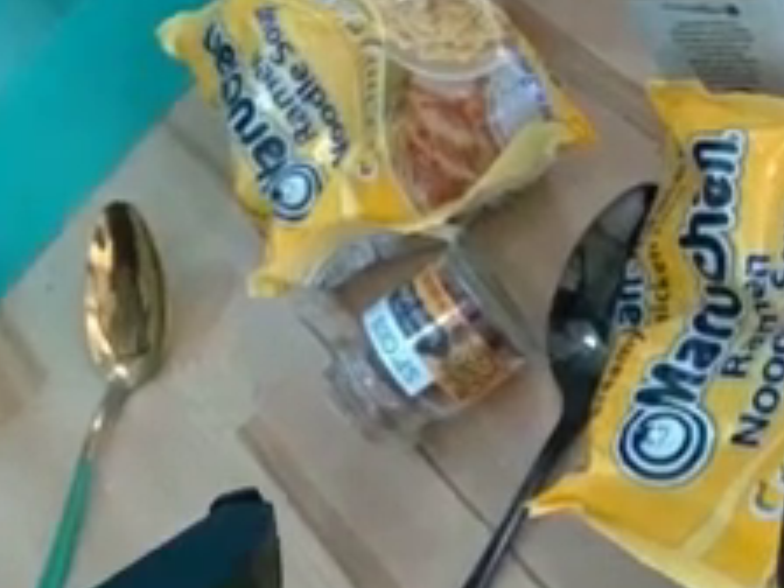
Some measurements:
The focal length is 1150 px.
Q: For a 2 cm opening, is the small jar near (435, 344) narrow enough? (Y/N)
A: N
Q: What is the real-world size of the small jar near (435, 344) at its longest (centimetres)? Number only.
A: 5.9
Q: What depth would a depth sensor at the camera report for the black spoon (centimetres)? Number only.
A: 32.4
